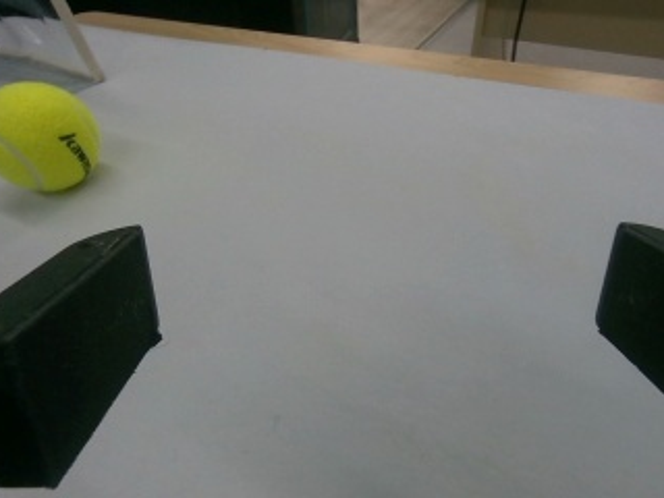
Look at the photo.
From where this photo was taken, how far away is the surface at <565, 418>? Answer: It's 166 millimetres away.
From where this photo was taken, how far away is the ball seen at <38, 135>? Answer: It's 263 millimetres away.
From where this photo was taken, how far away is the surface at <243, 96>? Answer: It's 394 millimetres away.
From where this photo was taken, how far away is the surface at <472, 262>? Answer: It's 230 millimetres away.
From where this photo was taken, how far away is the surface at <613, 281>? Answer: It's 84 millimetres away.
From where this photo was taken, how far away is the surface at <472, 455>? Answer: It's 160 millimetres away.
